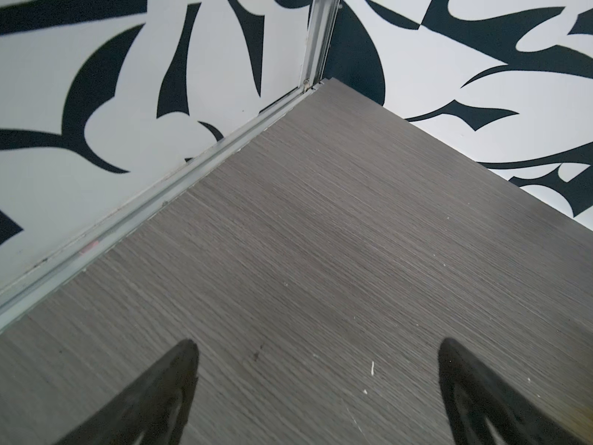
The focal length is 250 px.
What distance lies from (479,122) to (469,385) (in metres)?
0.476

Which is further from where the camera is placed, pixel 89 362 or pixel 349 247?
pixel 349 247

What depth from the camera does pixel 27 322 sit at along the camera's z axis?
19.2 centimetres

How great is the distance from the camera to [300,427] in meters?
0.183

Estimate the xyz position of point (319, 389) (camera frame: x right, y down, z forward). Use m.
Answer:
(0.019, 0.123, 0.198)

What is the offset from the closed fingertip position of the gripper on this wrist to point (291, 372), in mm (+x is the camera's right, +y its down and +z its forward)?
(-8, 62, 106)

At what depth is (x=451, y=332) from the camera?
0.243 m

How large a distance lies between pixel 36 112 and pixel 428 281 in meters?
0.378

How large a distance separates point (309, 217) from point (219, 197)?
0.337 ft

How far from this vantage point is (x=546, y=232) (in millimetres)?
359

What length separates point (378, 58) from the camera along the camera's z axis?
43.8 cm

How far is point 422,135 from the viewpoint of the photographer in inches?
17.05

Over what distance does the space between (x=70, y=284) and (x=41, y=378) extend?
6.1cm

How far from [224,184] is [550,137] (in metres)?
0.500

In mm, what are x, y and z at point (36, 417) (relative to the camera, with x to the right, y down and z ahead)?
(-162, 113, 166)

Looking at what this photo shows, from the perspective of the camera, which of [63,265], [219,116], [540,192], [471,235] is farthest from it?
[540,192]

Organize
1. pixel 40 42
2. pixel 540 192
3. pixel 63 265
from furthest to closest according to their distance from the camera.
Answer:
pixel 540 192 → pixel 63 265 → pixel 40 42

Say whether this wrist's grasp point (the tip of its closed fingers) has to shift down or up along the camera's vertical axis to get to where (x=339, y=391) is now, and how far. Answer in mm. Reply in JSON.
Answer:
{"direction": "down", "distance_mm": 76}

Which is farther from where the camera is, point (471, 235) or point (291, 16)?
point (291, 16)

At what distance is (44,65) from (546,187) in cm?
66.0

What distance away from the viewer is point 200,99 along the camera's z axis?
0.321 meters

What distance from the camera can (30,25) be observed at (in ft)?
0.558

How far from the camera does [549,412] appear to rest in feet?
0.715

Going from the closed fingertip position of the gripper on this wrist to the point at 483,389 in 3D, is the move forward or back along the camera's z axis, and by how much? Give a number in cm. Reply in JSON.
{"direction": "back", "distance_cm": 2.7}

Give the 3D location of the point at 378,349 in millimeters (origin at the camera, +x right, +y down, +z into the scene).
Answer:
(74, 106, 222)

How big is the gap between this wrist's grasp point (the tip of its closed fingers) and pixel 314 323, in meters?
0.135

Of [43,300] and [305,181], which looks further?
[305,181]
